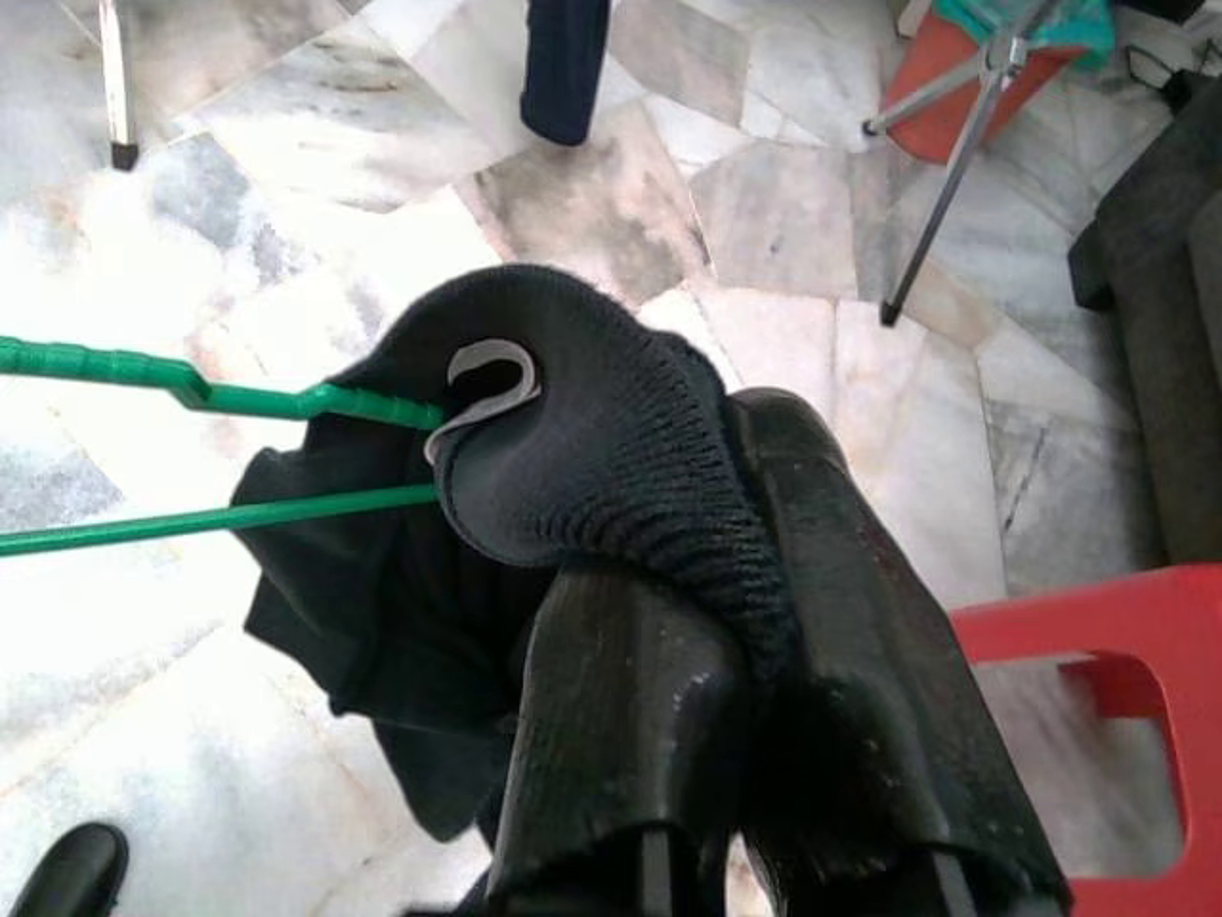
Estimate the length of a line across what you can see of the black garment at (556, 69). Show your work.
Real size: about 9.6 cm
Edge pixels: (528, 67), (598, 73)
Apparent size = sqrt((598 - 528)^2 + (73 - 67)^2) = 70 px
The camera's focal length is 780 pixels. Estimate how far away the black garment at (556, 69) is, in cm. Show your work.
Depth = focal length * real size / apparent size = 780 * 9.6 / 70 = 107.0 cm
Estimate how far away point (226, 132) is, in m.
1.040
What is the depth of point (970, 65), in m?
1.039
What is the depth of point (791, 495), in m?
0.065
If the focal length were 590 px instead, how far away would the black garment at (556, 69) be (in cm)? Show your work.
Depth = focal length * real size / apparent size = 590 * 9.6 / 70 = 80.9 cm
